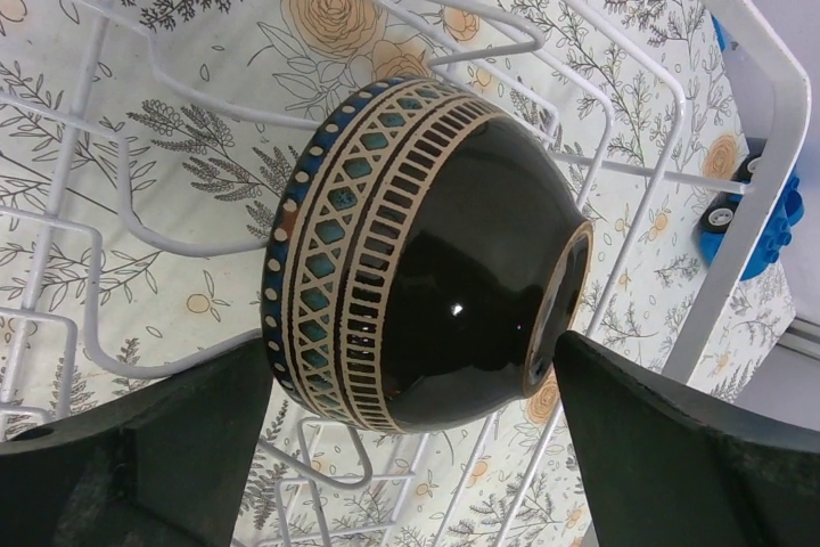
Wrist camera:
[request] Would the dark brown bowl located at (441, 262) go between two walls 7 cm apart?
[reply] No
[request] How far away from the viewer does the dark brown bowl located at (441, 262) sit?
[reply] Approximately 11.0 cm.
